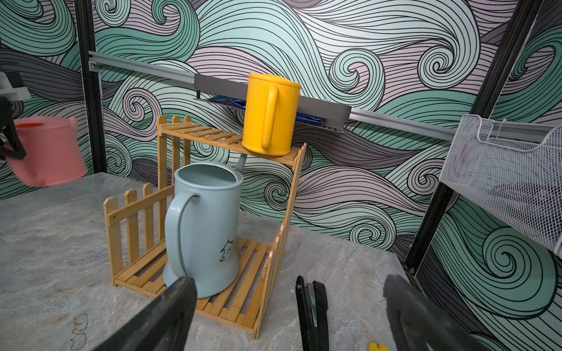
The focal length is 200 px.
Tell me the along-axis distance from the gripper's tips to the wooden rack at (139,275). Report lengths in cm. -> The wooden rack at (139,275) is 19.7 cm ahead.
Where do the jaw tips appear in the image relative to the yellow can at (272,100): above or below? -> The jaw tips appear below the yellow can at (272,100) in the image.
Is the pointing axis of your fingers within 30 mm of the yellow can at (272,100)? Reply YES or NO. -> NO
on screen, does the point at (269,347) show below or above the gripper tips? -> The point at (269,347) appears below the gripper tips in the photo.
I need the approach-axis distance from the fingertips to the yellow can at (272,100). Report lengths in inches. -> 9.9 in along the approach axis.
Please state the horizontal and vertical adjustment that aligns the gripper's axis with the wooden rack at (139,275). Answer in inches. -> It's 11.4 in left and 10.0 in down.
